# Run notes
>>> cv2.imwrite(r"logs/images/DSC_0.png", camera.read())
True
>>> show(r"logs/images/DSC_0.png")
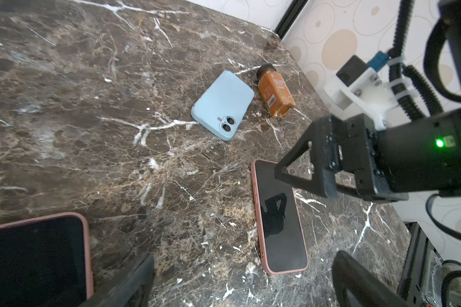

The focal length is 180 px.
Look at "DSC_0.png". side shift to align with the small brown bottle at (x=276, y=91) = Right by 74 millimetres.
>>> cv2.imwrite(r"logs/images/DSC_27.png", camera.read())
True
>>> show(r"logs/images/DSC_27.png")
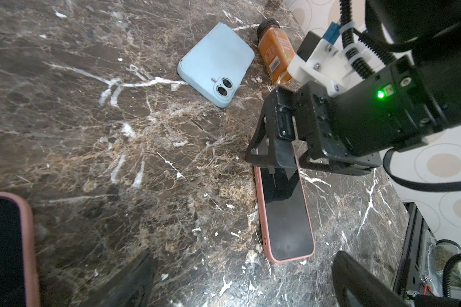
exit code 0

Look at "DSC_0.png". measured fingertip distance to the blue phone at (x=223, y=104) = 255 millimetres.
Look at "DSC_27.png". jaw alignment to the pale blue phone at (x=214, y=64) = Left by 33 millimetres, up by 88 millimetres.
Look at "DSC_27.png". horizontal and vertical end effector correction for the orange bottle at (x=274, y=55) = Right by 62 millimetres, up by 100 millimetres.
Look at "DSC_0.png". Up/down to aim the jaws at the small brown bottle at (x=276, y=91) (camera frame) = Up.
